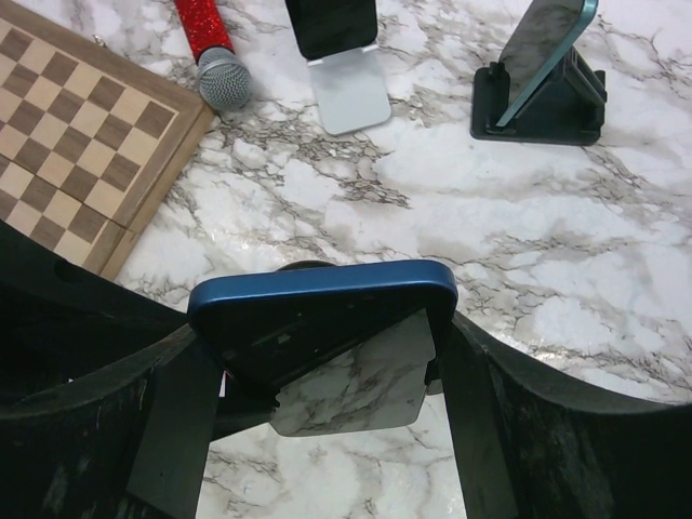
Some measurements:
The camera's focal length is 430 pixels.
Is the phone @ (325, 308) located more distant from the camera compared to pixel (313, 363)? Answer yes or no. No
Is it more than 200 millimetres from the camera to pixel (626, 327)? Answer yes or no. Yes
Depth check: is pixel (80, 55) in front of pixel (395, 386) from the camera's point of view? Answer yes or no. No
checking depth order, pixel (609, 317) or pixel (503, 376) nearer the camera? Closer: pixel (503, 376)
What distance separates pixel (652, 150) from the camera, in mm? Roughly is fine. The depth is 381 millimetres.
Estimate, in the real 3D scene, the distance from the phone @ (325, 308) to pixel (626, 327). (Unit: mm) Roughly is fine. About 351 millimetres, straight-line.
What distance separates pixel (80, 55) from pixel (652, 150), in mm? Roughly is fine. Roughly 562 millimetres.
